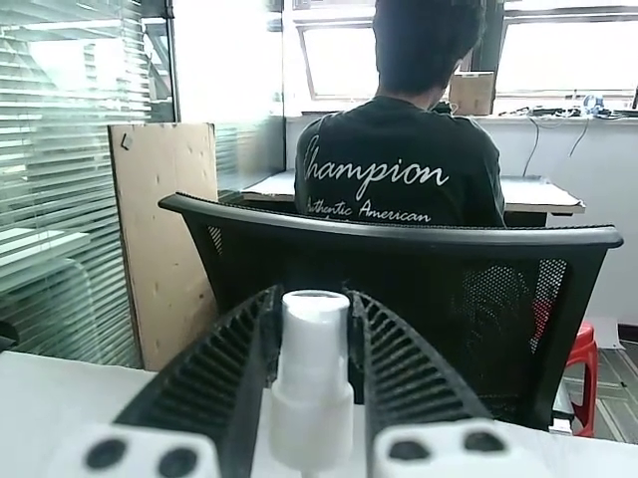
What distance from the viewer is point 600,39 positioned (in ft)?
6.522

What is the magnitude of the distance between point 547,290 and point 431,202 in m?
0.302

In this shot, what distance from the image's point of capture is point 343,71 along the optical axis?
232.4cm

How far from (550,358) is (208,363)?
0.549 m

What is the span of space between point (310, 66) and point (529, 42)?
3.429ft

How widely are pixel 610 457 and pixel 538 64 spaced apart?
2.062m

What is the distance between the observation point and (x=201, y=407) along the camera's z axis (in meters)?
0.090

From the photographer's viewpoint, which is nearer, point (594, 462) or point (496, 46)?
point (594, 462)

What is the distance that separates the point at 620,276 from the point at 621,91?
2.739 ft

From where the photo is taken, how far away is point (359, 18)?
87.63 inches

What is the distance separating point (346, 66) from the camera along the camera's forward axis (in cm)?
231.7

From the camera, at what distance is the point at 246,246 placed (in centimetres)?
60.1

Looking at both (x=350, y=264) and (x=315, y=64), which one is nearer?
(x=350, y=264)

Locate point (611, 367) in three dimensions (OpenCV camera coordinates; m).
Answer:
(1.187, 0.536, 1.879)

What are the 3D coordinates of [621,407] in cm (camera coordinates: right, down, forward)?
(106.4, 60.9, 162.3)

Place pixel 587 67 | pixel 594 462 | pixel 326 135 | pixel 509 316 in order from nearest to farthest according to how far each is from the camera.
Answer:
pixel 594 462
pixel 509 316
pixel 326 135
pixel 587 67

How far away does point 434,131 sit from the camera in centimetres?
79.2

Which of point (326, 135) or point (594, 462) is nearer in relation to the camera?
point (594, 462)

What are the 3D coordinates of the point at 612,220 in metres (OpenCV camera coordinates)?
(1.298, -0.087, 2.051)

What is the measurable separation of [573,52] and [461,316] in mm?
1965

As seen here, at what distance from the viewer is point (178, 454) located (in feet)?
0.241

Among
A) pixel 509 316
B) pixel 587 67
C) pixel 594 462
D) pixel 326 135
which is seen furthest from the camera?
pixel 587 67

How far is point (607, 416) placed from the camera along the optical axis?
157.6cm
